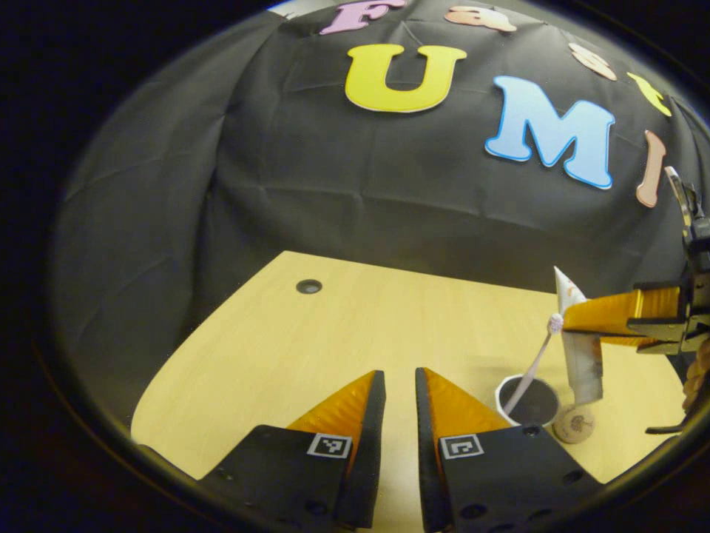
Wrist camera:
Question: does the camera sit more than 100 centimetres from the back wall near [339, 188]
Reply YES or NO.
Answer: NO.

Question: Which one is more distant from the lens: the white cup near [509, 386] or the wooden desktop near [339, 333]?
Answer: The wooden desktop.

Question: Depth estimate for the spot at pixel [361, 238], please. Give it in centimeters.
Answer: 70.5 centimetres.

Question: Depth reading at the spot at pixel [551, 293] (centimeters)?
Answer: 57.8 centimetres.

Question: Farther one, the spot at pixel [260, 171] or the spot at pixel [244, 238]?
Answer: The spot at pixel [244, 238].

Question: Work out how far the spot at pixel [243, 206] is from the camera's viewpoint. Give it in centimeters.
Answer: 79.3 centimetres.

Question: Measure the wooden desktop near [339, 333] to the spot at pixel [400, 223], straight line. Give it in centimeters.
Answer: 39.0 centimetres.

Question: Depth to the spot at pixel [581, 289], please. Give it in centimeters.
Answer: 52.2 centimetres.

